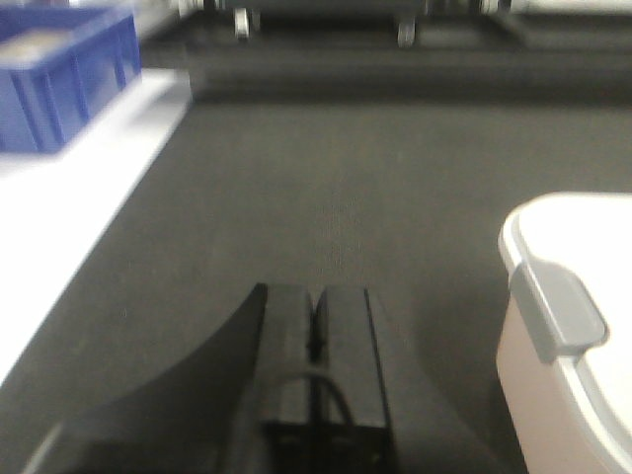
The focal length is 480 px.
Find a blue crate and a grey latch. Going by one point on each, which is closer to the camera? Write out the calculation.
Blue crate: at (51, 96), depth ≈ 73.8 cm
Grey latch: at (565, 325), depth ≈ 24.7 cm
Compare the depths: 24.7 < 73.8
Answer: grey latch
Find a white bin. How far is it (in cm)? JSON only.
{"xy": [565, 350], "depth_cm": 24.0}
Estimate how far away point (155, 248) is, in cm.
54.5
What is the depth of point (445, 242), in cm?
55.8
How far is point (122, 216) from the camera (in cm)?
60.2
